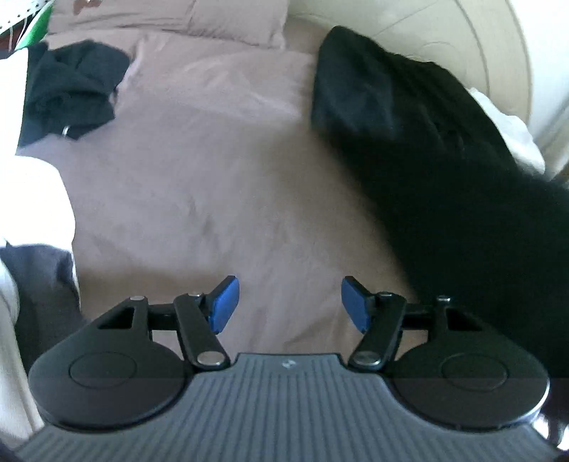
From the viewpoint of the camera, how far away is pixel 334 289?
21.8cm

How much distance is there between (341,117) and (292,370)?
315mm

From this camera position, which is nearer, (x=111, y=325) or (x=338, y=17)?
(x=111, y=325)

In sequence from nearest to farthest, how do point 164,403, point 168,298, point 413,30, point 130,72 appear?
point 164,403 < point 168,298 < point 130,72 < point 413,30

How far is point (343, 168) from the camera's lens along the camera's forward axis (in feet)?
0.93

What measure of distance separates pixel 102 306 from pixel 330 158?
0.27 meters

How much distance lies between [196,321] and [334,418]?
57mm

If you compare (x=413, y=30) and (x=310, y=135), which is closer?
(x=310, y=135)

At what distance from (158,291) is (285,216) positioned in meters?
0.13

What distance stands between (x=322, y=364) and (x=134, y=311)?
0.07 metres

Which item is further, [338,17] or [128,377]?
[338,17]

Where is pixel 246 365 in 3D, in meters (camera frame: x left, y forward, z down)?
(0.011, 0.064, 0.033)

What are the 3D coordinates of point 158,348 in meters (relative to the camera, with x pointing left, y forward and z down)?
(0.037, 0.065, 0.032)

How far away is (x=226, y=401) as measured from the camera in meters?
0.05

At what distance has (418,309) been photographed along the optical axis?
9.4 centimetres

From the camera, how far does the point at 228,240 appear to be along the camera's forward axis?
219 mm

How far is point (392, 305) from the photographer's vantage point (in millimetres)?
93

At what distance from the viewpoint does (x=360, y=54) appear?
0.39 meters

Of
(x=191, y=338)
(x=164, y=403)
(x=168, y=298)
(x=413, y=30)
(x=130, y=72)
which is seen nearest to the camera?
(x=164, y=403)

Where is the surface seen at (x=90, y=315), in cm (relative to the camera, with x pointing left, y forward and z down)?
(15.7, 16.2, 6.0)

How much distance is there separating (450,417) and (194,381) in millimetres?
62

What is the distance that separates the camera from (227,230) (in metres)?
0.22

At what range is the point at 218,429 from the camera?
0.04 metres
